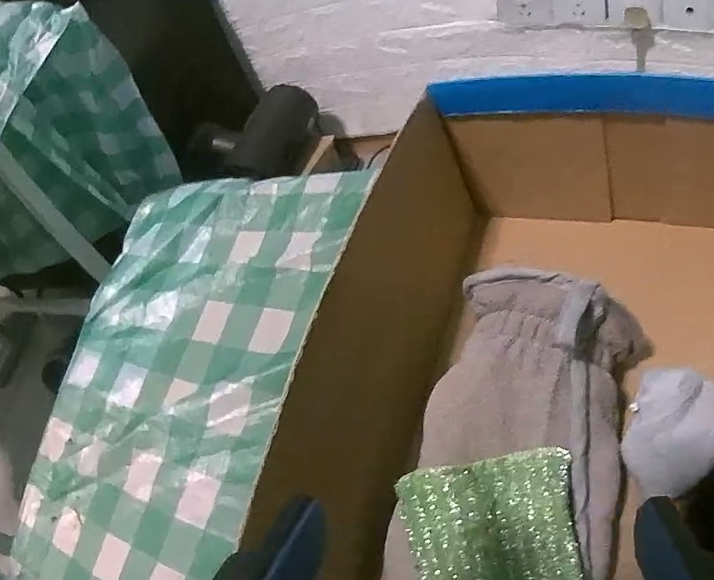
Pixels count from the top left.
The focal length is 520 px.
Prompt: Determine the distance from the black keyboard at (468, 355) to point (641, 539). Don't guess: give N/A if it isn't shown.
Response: N/A

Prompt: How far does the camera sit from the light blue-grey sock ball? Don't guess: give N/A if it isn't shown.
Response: 17.5 cm

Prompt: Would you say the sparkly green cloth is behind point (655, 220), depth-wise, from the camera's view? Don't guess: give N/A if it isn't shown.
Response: no

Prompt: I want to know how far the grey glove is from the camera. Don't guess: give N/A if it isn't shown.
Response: 20.8 cm

